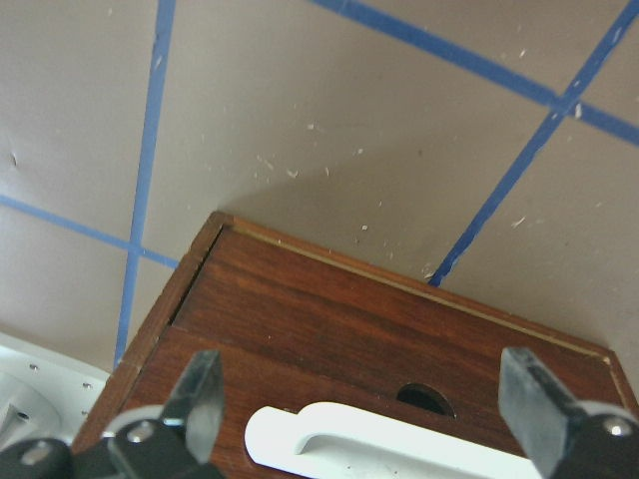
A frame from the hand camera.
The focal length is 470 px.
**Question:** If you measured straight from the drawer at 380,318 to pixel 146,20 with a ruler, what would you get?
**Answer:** I'd say 0.243 m.

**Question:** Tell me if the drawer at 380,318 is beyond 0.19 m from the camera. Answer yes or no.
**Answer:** Yes.

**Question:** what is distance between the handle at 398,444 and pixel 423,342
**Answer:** Roughly 0.105 m.

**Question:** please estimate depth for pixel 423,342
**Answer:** Pixel 423,342 sits about 0.324 m away.

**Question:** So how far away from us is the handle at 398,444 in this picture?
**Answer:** It's 0.228 m away.

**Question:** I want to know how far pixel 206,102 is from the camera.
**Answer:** Roughly 0.306 m.

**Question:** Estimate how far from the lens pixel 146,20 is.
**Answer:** Estimated at 0.281 m.

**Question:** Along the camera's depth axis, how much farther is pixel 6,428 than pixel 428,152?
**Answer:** Looks like 0.193 m.

